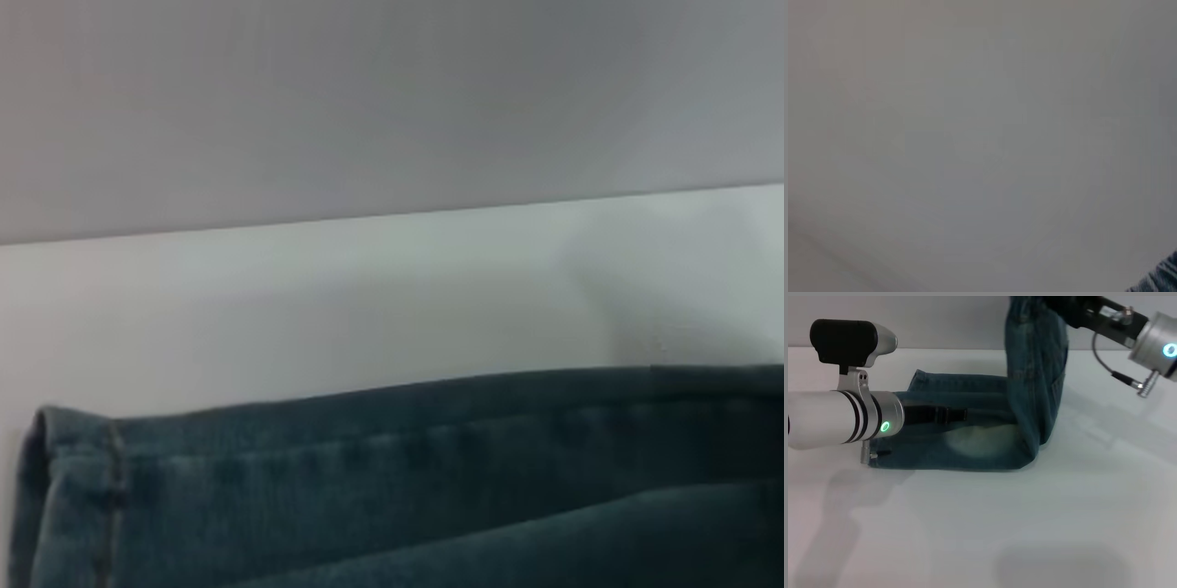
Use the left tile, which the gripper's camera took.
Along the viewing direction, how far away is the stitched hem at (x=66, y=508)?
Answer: 260mm
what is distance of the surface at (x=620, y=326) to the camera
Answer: 374mm
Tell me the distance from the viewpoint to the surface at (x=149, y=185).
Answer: 355mm
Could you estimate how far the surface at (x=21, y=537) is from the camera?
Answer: 262mm
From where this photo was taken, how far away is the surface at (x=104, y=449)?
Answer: 271mm
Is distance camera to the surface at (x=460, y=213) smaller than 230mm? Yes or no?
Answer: no
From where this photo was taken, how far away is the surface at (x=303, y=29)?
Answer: 332mm
